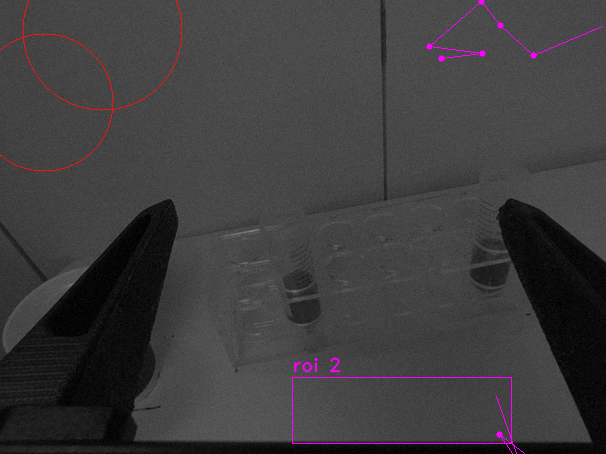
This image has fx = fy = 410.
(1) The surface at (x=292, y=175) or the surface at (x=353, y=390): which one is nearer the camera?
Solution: the surface at (x=353, y=390)
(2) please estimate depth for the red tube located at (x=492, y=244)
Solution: about 29.1 centimetres
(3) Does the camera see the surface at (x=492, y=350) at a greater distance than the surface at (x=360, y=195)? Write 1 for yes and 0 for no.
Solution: 0
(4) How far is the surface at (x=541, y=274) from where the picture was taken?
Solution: about 9.5 centimetres
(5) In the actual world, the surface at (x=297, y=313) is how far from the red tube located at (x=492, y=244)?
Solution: about 15.1 centimetres
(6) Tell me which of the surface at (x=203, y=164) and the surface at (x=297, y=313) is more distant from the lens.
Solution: the surface at (x=203, y=164)
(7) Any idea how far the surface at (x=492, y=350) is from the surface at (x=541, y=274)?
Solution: about 25.0 centimetres
